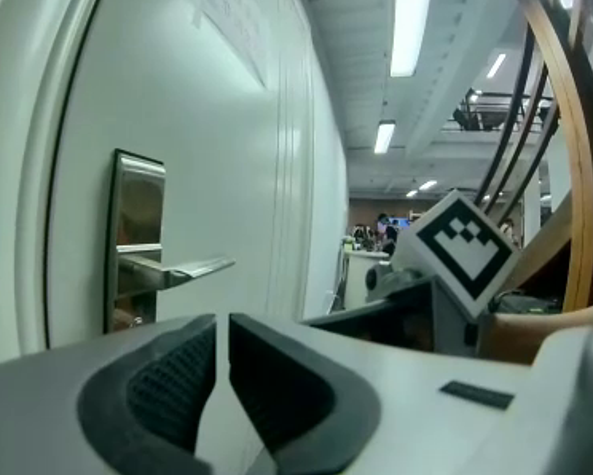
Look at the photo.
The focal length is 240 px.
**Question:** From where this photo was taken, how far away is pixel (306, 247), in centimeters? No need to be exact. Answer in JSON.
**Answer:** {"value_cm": 104}

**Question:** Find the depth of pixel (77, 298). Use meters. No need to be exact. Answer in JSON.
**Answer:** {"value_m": 0.16}

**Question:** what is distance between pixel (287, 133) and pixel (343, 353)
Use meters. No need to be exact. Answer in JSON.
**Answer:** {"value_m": 0.73}

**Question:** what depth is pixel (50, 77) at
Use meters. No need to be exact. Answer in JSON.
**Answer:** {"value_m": 0.10}

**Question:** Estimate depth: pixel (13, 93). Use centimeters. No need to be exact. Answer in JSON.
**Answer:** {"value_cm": 7}

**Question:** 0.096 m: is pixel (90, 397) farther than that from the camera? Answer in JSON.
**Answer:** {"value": false}

